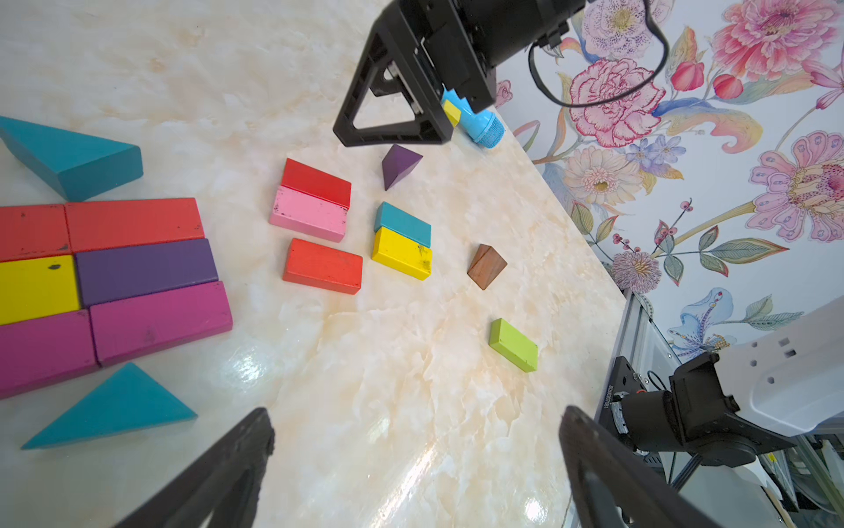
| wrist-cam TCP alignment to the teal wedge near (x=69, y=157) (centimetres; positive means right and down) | [-19.3, -6.0] |
